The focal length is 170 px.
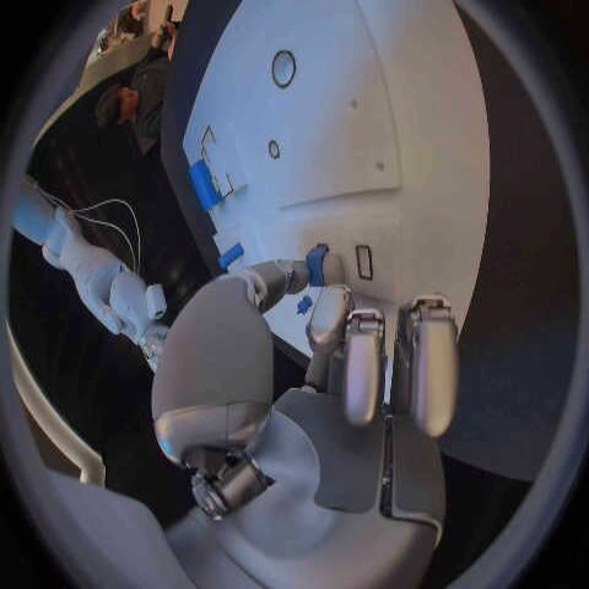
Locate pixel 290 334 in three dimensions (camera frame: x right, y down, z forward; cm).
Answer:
(-1.7, 6.3, 32.1)

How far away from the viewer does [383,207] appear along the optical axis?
3.60 inches

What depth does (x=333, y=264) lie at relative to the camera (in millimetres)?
126

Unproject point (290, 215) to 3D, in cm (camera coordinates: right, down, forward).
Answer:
(-0.8, -6.0, 15.0)

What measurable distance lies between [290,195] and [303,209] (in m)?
0.015

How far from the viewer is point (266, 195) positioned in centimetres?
15.8

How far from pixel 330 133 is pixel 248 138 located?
0.089 meters

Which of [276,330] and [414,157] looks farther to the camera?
[276,330]

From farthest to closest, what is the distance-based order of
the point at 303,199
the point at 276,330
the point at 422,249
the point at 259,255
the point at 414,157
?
the point at 276,330 > the point at 259,255 > the point at 303,199 > the point at 422,249 > the point at 414,157

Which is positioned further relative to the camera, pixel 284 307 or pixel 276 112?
pixel 284 307

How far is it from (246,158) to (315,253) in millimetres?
112

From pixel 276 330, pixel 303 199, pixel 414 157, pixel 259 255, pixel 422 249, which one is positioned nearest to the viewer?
pixel 414 157

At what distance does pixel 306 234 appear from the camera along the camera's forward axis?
0.480 feet

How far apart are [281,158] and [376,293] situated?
115 mm

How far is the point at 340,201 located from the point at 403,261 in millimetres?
56

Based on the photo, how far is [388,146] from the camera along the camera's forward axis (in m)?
0.068

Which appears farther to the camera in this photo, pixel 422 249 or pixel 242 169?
pixel 242 169

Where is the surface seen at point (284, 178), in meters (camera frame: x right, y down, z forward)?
(-0.012, -0.078, 0.126)

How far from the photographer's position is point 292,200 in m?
0.132

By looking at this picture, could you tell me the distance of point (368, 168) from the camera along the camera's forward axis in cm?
8.1

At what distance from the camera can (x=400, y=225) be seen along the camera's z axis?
0.292 ft

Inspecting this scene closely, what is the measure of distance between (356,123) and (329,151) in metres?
0.023

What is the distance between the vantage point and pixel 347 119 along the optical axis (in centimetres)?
7.2
